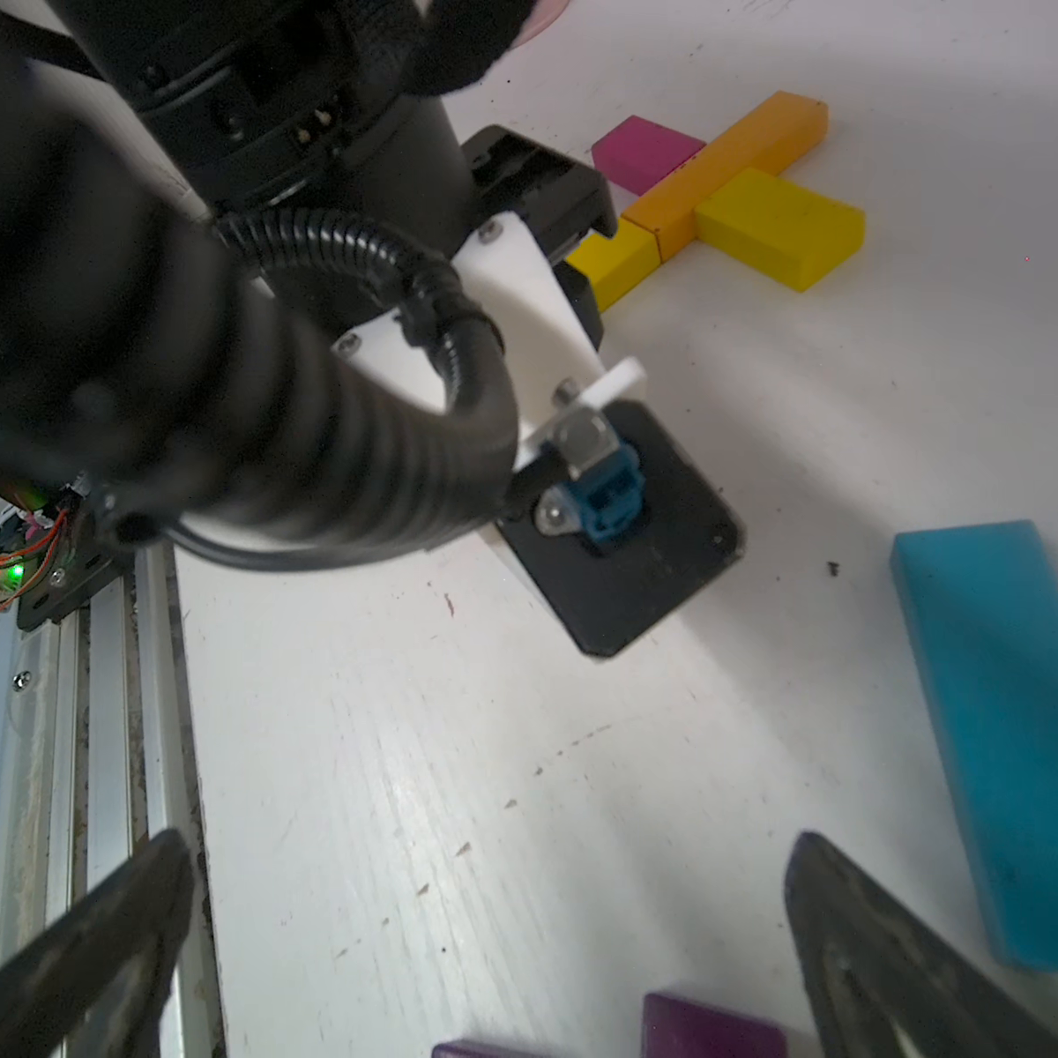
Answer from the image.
Could you tell me whether the short yellow block located at <784, 229> would fit into a gap 0.7 in wide? True or false?
Answer:
False
The short yellow block located at <784, 229> — how long is it, in inches?
Answer:
About 2.4 in
